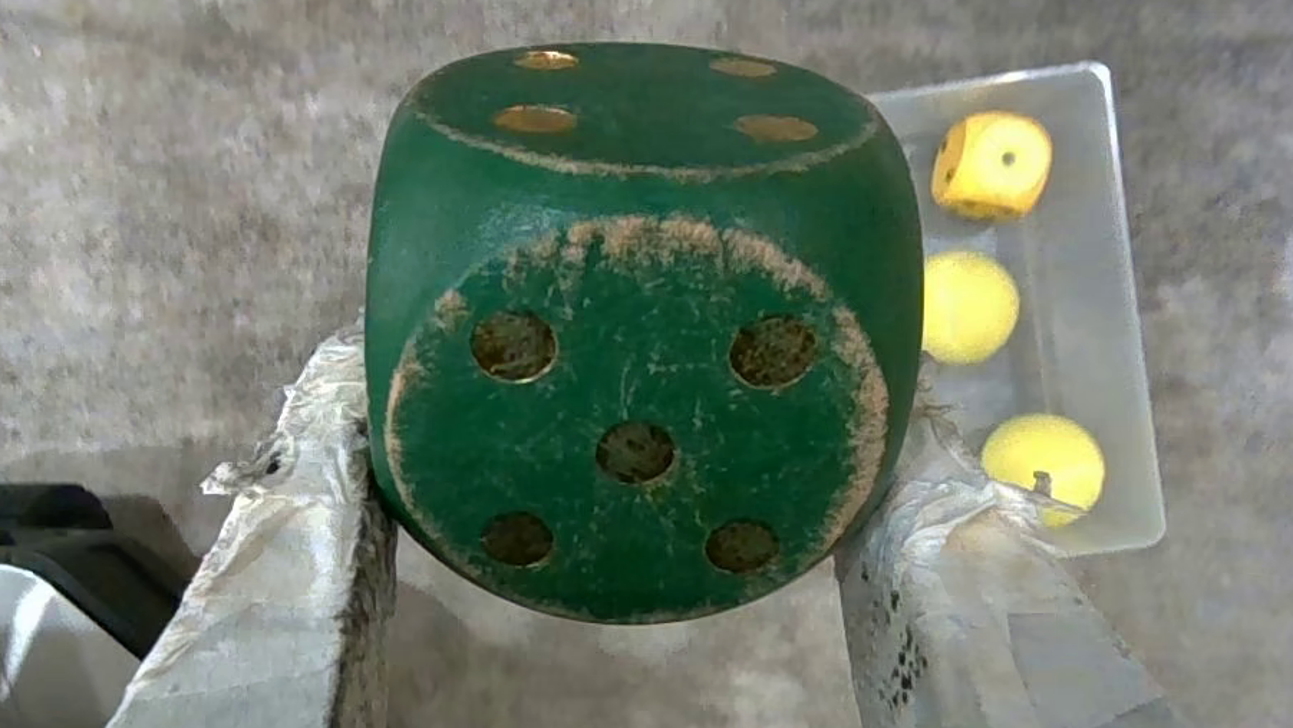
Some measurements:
<question>The yellow die — how wide is it in reality (inches)? Return JSON.</question>
<answer>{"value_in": 2.4}</answer>
<question>At what distance from the camera does the yellow die appear (inches)? Return JSON.</question>
<answer>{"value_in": 20.6}</answer>
